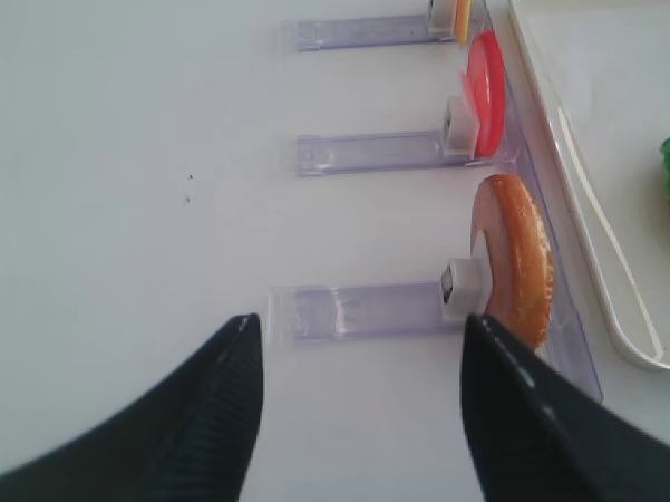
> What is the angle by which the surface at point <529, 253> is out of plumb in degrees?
71°
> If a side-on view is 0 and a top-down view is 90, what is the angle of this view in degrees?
60°
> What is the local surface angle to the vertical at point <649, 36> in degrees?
89°
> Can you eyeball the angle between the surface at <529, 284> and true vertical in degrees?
50°
